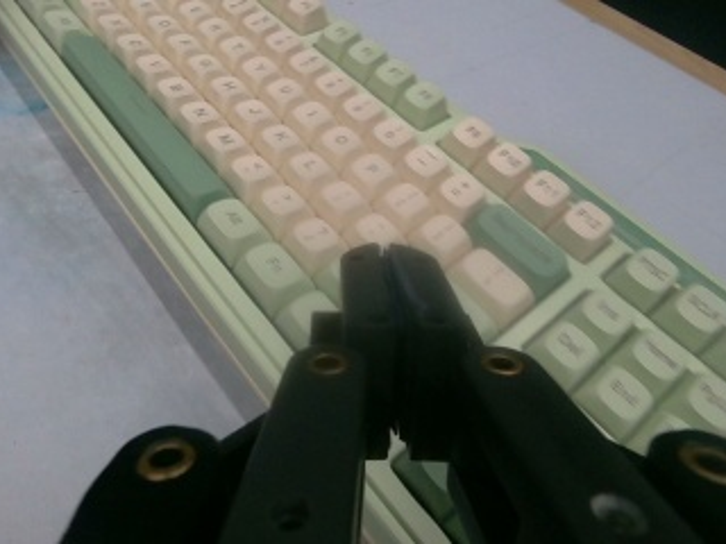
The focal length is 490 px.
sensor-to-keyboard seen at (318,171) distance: 7.2 inches
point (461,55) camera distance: 12.5 inches
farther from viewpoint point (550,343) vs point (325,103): Point (325,103)
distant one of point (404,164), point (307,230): Point (404,164)
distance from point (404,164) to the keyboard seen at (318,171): 1.3 inches
